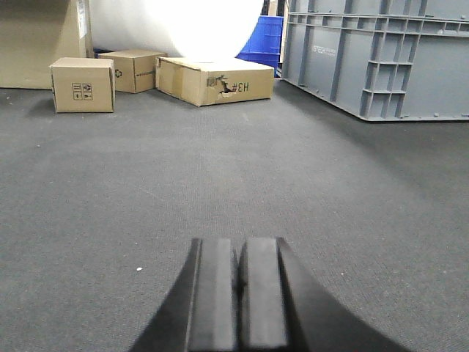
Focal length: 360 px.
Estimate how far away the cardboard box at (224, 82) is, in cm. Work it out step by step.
True span ≈ 33.8 cm
Edges: (156, 81), (272, 83)
Apparent span = √((272 − 156)² + (83 − 81)²) = 116 px
Distance from the camera = focal length × true span ÷ apparent span = 360 × 33.8 ÷ 116 = 104.9 cm
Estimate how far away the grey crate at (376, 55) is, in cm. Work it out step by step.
True span ≈ 22.7 cm
Edges: (375, 120), (378, 16)
Apparent span = √((378 − 375)² + (120 − 16)²) = 104 px
Distance from the camera = focal length × true span ÷ apparent span = 360 × 22.7 ÷ 104 = 78.6 cm
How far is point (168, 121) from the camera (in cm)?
79.1
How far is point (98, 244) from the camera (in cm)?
37.6
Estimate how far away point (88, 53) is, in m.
1.08
